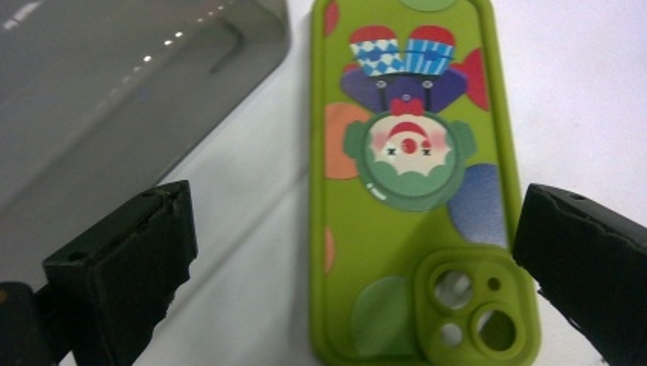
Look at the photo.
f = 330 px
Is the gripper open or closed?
The gripper is open.
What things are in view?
Green phone case, grey bin, black gripper fingers
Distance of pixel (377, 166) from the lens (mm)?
I'd say 122 millimeters.
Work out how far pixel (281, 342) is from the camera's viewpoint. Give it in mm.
It's about 118 millimeters away.
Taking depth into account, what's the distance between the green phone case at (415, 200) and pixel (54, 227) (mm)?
About 138 millimeters apart.
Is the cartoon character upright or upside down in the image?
Upside down
